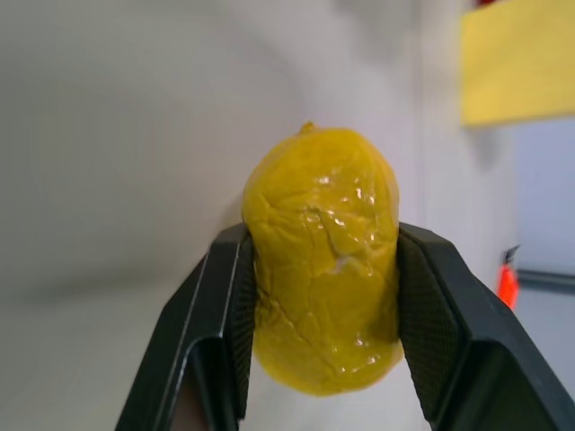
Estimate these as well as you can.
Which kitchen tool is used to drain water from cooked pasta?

A colander

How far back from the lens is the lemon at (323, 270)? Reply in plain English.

76 mm or so.

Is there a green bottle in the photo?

No, there isn't.

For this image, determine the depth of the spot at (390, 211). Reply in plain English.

Somewhere near 82 mm.

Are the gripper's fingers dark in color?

Yes, the gripper's fingers are dark.

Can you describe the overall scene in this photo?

Two dark gripper fingers hold a shiny, wrinkled yellow object above a pale surface. The background is blurry, with a flat yellow shape near the top right corner and a small bright orange-red item at the right.

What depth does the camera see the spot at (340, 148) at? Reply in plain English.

Its depth is about 81 mm.

